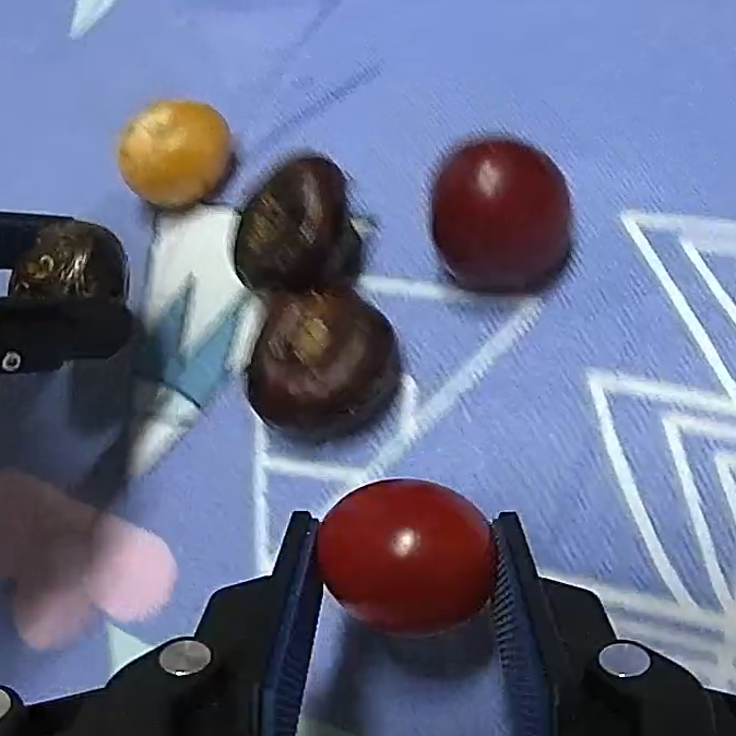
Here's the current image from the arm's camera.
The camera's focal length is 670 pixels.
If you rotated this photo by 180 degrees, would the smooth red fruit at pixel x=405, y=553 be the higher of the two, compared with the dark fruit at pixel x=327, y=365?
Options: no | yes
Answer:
yes
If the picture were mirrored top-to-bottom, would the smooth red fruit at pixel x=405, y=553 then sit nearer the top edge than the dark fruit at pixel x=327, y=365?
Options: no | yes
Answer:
yes
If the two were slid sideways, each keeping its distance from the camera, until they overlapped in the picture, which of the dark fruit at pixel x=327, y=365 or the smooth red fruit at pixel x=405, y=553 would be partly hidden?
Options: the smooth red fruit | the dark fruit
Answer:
the dark fruit
